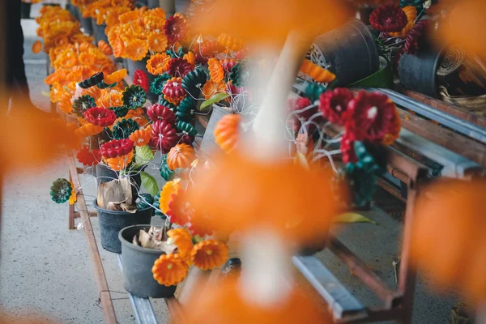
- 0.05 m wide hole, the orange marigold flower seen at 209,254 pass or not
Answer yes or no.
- no
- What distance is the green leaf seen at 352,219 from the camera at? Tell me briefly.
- Somewhere near 1.65 m.
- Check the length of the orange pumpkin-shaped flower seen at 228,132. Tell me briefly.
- About 0.07 m.
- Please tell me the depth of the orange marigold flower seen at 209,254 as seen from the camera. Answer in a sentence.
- It's roughly 1.71 m from the lens.
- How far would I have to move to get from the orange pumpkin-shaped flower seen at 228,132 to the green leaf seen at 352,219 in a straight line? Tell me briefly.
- Approximately 0.30 m.
